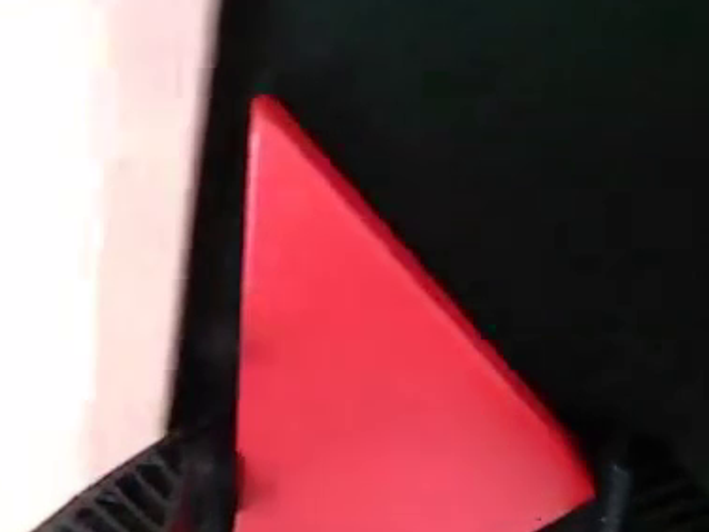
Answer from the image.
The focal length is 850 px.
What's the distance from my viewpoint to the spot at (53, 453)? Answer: 12.1 centimetres
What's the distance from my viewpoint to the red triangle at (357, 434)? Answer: 11.2 centimetres
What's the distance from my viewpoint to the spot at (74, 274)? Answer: 10.7 centimetres
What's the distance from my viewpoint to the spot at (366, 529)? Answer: 12.0 centimetres
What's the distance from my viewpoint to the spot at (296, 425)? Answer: 11.2 centimetres
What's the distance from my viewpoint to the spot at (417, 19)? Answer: 9.3 centimetres
